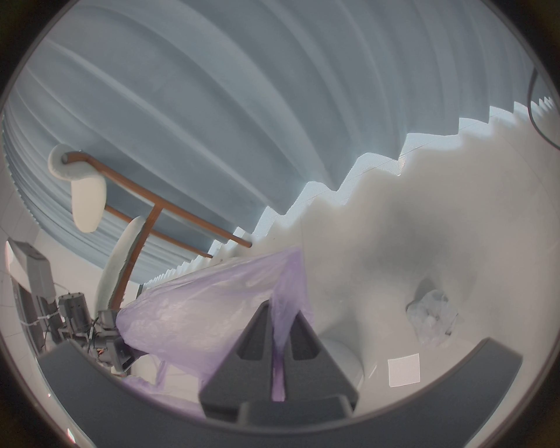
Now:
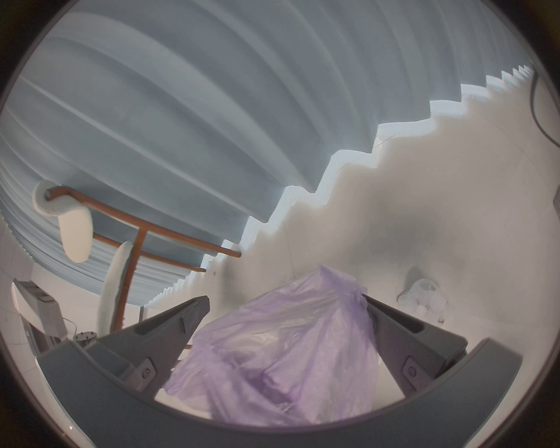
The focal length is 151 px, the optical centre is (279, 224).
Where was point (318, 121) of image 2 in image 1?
[349, 121]
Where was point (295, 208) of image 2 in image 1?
[314, 205]
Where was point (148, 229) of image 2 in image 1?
[163, 207]
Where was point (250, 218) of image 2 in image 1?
[267, 208]
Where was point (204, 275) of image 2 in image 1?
[210, 262]
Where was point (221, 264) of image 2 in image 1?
[229, 252]
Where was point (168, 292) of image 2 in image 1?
[170, 274]
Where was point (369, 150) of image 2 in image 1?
[396, 157]
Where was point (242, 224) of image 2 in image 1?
[258, 214]
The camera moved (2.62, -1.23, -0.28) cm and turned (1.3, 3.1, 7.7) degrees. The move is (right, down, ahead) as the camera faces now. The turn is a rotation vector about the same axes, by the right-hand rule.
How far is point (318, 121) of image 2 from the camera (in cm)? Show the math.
In image 1: (349, 121)
Lens distortion: too large to triangulate
Depth ~ 35.5 cm
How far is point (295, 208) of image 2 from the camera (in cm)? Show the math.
In image 1: (314, 205)
Lens distortion: small
With the camera's turn undone = (314, 205) rotated by (-1.3, -3.1, -7.7) degrees = (303, 205)
Parallax in x = 303 - 295 = 8 px, too small to triangulate
Depth ~ 48.9 cm
